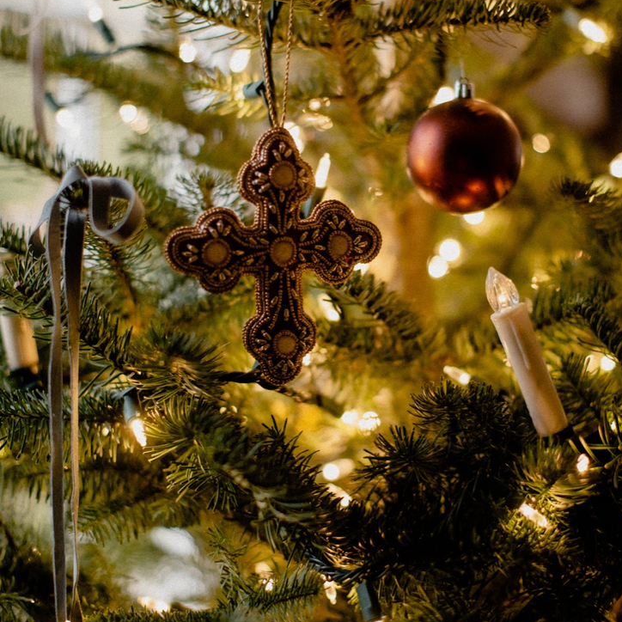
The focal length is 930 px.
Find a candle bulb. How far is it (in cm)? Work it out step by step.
Position in the image: (524, 354)
Edge pixels: (490, 268), (554, 433)
Apparent size = √((554 − 490)² + (433 − 268)²) = 177 px
True size ≈ 8.9 cm
Depth = focal length × true size ÷ apparent size = 930 × 8.9 ÷ 177 = 46.8 cm
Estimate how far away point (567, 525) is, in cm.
47.2
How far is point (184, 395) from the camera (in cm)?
45.8
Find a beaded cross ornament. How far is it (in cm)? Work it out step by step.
Position in the image: (275, 253)
Edge pixels: (272, 386), (278, 127)
Apparent size = √((278 − 272)² + (386 − 127)²) = 259 px
True size ≈ 13.7 cm
Depth = focal length × true size ÷ apparent size = 930 × 13.7 ÷ 259 = 49.2 cm
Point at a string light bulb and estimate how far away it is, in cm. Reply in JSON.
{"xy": [373, 616], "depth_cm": 44.2}
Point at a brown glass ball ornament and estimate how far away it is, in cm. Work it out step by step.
Position in the image: (465, 154)
Edge pixels: (446, 210), (484, 100)
Apparent size = √((484 − 446)² + (210 − 100)²) = 116 px
True size ≈ 6.8 cm
Depth = focal length × true size ÷ apparent size = 930 × 6.8 ÷ 116 = 54.5 cm
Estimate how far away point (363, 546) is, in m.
0.448
